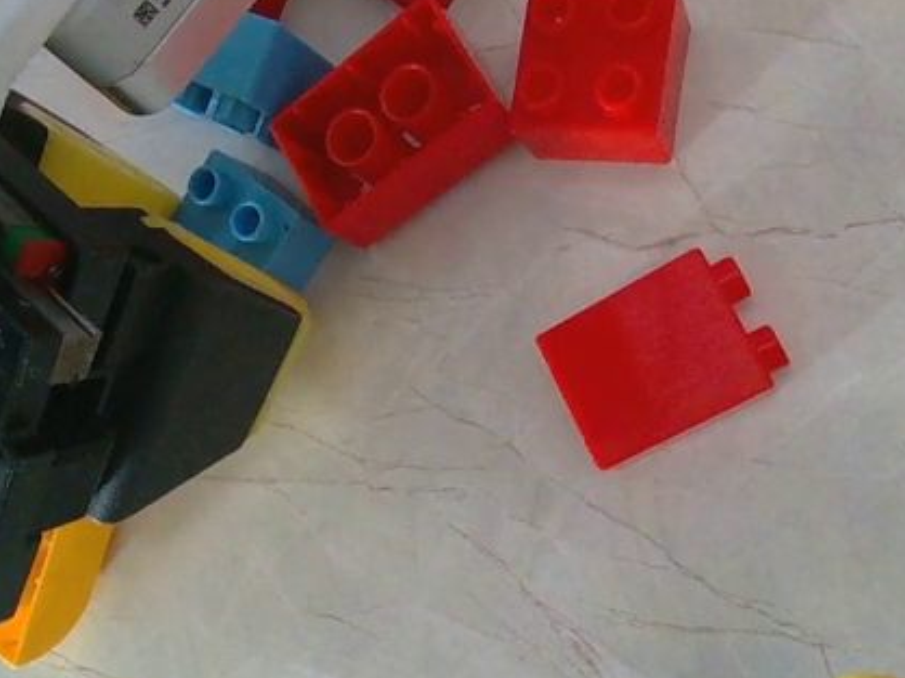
The distance from the blue brick @ [237, 206] to the red two-stud brick @ [650, 362] is 0.102 meters.
The breadth of the red two-stud brick @ [650, 362] is about 0.037 meters.
Of the red two-stud brick @ [650, 362] and the blue brick @ [237, 206], the one with the larger depth is the blue brick.
